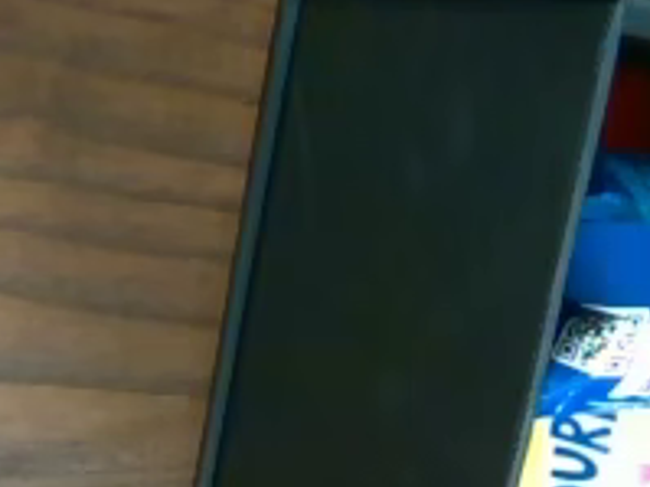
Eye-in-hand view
camera range to the surface at <164, 11>: 7.7 inches.
camera range to the surface at <246, 318>: 8.6 inches.
camera range to the box near <403, 357>: 6.9 inches.
camera range to the surface at <151, 135>: 7.9 inches.
